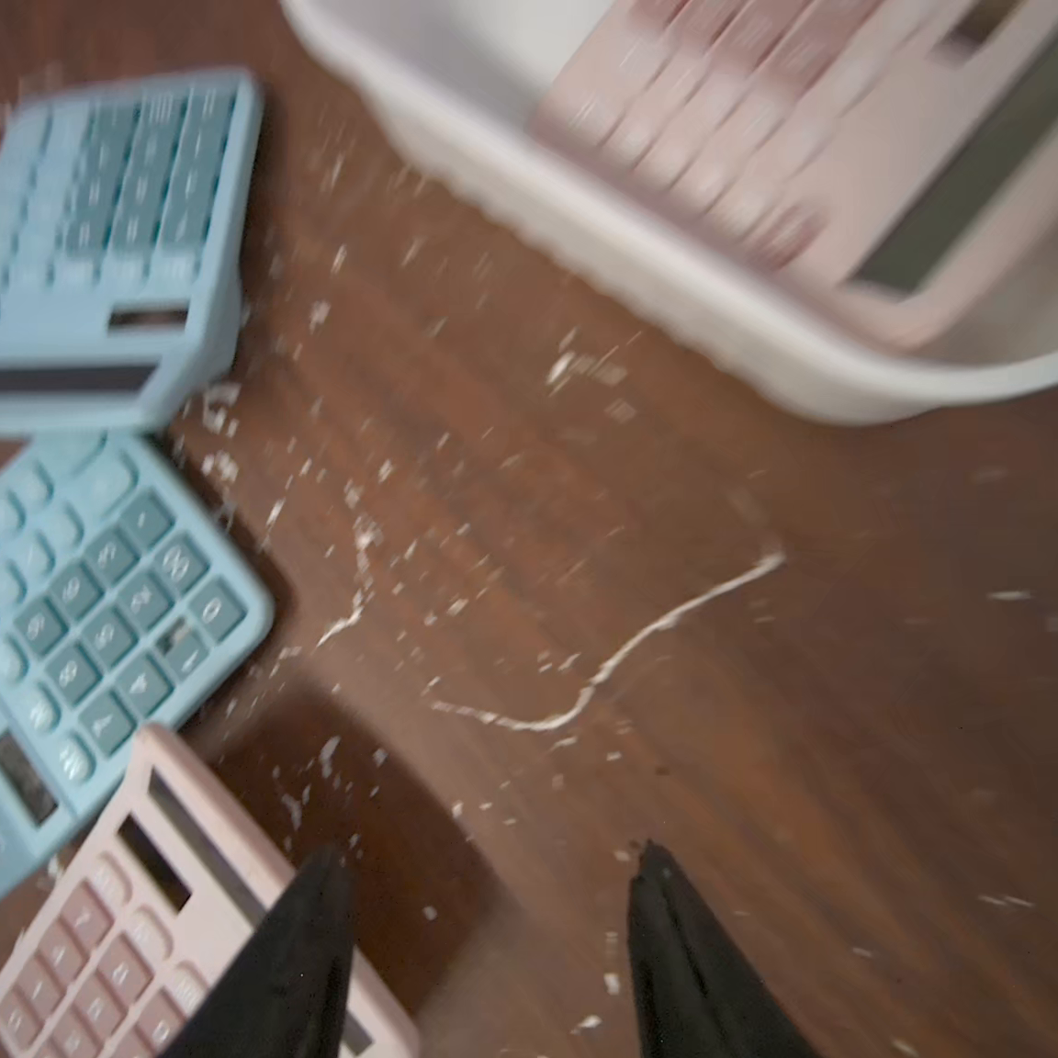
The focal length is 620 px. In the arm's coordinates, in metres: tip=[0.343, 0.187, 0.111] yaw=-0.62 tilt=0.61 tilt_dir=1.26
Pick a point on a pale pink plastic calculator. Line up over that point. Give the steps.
Pale pink plastic calculator: at (175, 878)
Spot straight below the gripper: (556, 743)
Offset right in the picture ≈ -0.115 m
Offset up in the picture ≈ -0.038 m
Picture right, in the arm's axes = (cos(yaw), sin(yaw)) = (cos(-0.62), sin(-0.62)) = (0.814, -0.581)
Picture up, in the arm's axes = (-sin(yaw), cos(yaw)) = (0.581, 0.814)
Move = offset right × picture right + offset up × picture up = -0.115 × (0.814, -0.581) + (-0.038) × (0.581, 0.814) = (-0.116, 0.036) m
New position = tip + move = (0.343, 0.187) + (-0.116, 0.036) = (0.227, 0.223) m
Distance to move = √((-0.116)² + 0.036²) = 0.121 m
Lined up before moving (within 0.02 m)? 0.121 ≥ 0.02, so no
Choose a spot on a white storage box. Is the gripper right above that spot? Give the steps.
White storage box: at (818, 369)
Spot straight below the gripper: (556, 743)
Offset right in the picture ≈ 0.064 m
Offset up in the picture ≈ 0.089 m
Picture right, in the arm's axes = (cos(yaw), sin(yaw)) = (cos(-0.62), sin(-0.62)) = (0.814, -0.581)
Picture up, in the arm's axes = (-sin(yaw), cos(yaw)) = (0.581, 0.814)
Move = offset right × picture right + offset up × picture up = 0.064 × (0.814, -0.581) + 0.089 × (0.581, 0.814) = (0.104, 0.035) m
New position = tip + move = (0.343, 0.187) + (0.104, 0.035) = (0.447, 0.222) m
Distance to move = √(0.104² + 0.035²) = 0.110 m
Lined up (within 0.02 m)? 0.110 ≥ 0.02, so no
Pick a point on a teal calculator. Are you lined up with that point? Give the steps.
Teal calculator: at (77, 610)
Spot straight below the gripper: (556, 743)
Offset right in the picture ≈ -0.167 m
Offset up in the picture ≈ 0.039 m
Picture right, in the arm's axes = (cos(yaw), sin(yaw)) = (cos(-0.62), sin(-0.62)) = (0.814, -0.581)
Picture up, in the arm's axes = (-sin(yaw), cos(yaw)) = (0.581, 0.814)
Move = offset right × picture right + offset up × picture up = -0.167 × (0.814, -0.581) + 0.039 × (0.581, 0.814) = (-0.113, 0.129) m
New position = tip + move = (0.343, 0.187) + (-0.113, 0.129) = (0.230, 0.316) m
Distance to move = √((-0.113)² + 0.129²) = 0.171 m
Lined up (within 0.02 m)? 0.171 ≥ 0.02, so no
